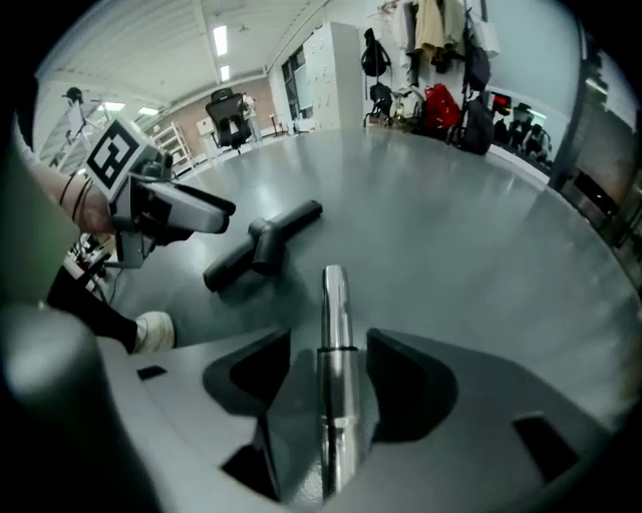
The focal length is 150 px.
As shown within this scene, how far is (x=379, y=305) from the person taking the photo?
19.2cm

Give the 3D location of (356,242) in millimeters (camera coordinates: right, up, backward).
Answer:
(55, 19, -270)

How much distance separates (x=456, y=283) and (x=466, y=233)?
149 mm

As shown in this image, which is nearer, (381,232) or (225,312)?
(225,312)

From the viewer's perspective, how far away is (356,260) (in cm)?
24.5

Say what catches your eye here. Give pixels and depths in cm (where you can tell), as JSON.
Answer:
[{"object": "nozzle", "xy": [263, 243], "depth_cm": 21.2}, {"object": "silver wand tube", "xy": [333, 332]}]

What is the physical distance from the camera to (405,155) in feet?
2.030

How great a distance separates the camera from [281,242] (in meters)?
0.233

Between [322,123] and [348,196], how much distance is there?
2753 mm

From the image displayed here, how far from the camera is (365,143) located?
82.6cm

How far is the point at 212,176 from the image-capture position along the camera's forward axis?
0.830 metres

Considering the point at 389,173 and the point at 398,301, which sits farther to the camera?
the point at 389,173

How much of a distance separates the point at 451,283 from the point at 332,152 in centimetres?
78.5

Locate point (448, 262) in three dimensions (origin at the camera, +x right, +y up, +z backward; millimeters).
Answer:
(214, -15, -223)

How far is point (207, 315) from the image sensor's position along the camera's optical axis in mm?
201

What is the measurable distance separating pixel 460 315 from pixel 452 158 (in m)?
0.934

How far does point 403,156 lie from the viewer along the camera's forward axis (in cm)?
60.7

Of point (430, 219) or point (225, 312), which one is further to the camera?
point (430, 219)
